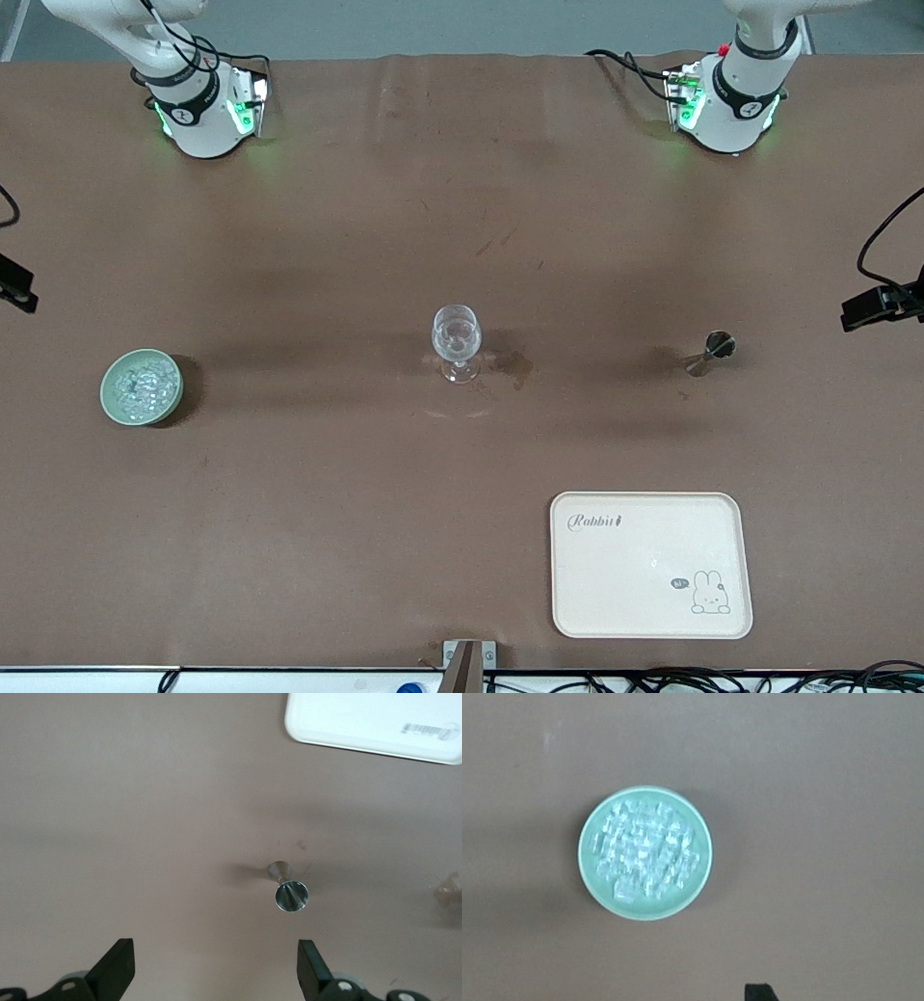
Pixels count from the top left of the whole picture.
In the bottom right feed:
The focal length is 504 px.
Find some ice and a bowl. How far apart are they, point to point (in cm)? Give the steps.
Ice: pixel (643, 847), depth ≈ 53.5 cm
Bowl: pixel (591, 873), depth ≈ 52.4 cm
Difference in the image plane ≈ 6.0 cm
Depth difference = 53.5 - 52.4 = 1.1 cm
Total distance = √(difference in the image plane² + depth difference²) = √(6.0² + 1.1²) = 6.1 cm
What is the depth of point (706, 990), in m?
0.57
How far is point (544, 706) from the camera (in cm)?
54.3
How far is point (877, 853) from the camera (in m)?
0.56
